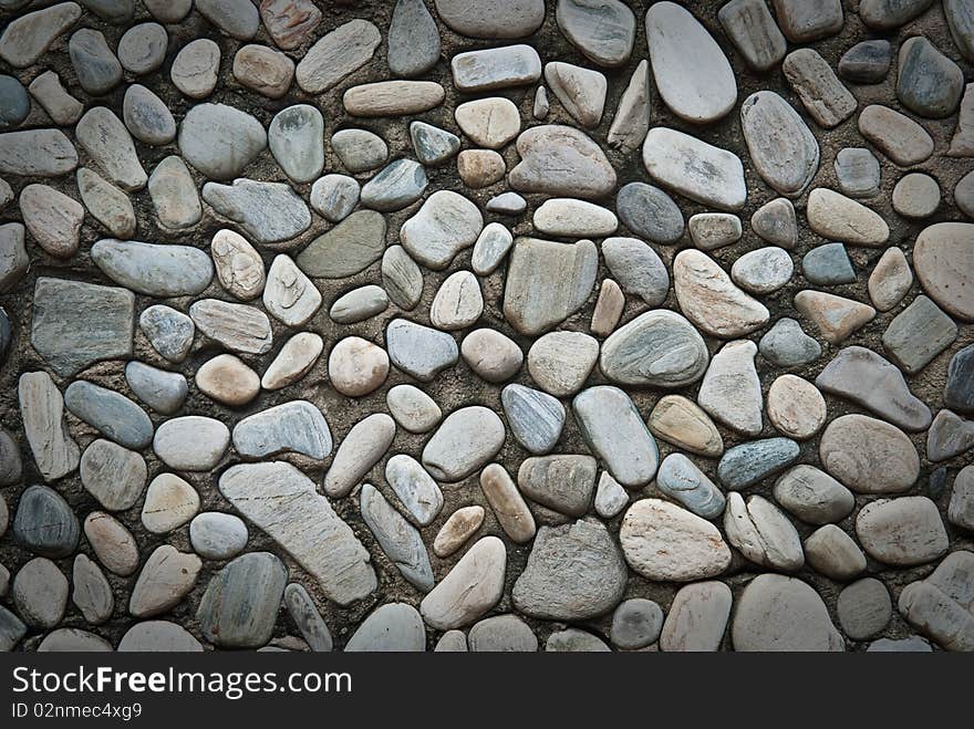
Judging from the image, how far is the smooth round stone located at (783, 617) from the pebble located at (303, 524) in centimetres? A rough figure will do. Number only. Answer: 40
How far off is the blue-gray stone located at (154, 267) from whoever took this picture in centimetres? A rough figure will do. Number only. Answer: 117
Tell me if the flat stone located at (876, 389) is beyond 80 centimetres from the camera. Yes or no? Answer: yes
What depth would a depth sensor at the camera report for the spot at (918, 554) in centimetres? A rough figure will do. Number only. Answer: 116
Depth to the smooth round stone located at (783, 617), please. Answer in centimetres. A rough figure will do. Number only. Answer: 115
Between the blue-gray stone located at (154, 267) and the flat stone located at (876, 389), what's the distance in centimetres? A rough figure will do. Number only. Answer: 60
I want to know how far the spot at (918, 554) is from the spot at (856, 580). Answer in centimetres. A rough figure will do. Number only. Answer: 5
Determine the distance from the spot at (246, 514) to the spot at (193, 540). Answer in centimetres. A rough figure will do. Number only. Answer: 5
